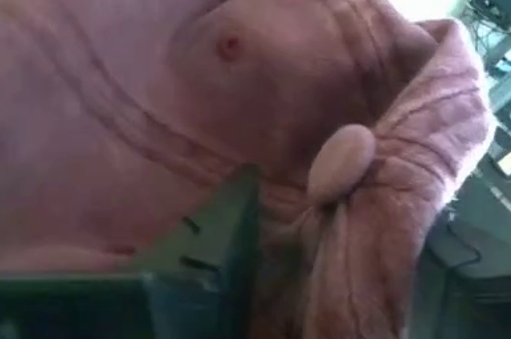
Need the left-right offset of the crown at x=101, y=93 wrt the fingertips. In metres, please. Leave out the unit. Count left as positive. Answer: +0.051
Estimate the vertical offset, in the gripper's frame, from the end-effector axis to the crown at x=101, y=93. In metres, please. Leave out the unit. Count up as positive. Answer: +0.022
